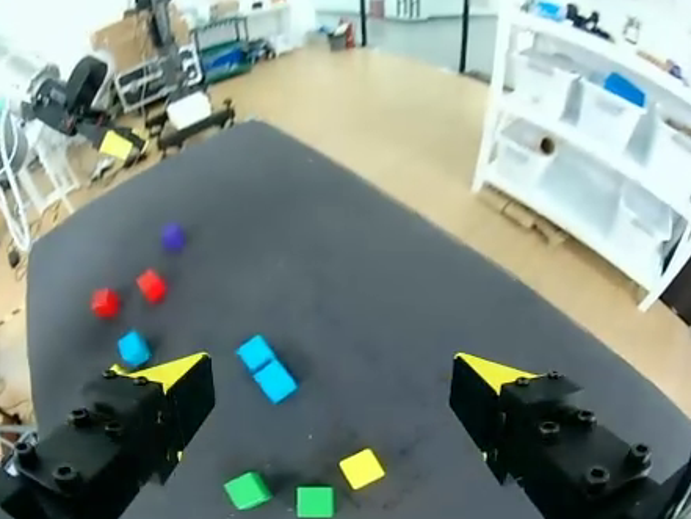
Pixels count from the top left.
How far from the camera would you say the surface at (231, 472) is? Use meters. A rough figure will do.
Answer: 0.28 meters.
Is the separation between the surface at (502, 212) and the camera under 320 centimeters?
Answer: Yes.
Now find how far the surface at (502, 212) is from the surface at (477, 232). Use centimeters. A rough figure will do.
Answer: 23 centimeters.
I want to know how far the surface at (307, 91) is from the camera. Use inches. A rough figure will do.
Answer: 105 inches.
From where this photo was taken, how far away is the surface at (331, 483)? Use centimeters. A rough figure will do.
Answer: 27 centimeters.
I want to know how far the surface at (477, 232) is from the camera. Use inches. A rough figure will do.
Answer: 58 inches.
